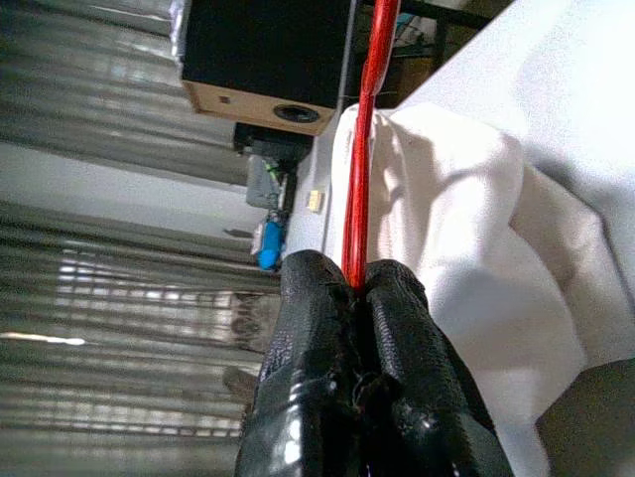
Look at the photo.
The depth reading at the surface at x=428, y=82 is 427 millimeters.
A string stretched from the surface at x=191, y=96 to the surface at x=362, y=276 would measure 950 millimeters.
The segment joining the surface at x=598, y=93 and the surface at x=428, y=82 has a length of 243 millimeters.
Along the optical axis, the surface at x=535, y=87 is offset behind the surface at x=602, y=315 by 73 millimeters.
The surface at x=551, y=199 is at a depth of 209 millimeters.
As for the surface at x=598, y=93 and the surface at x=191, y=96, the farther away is the surface at x=191, y=96.
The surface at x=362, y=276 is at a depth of 87 millimeters.
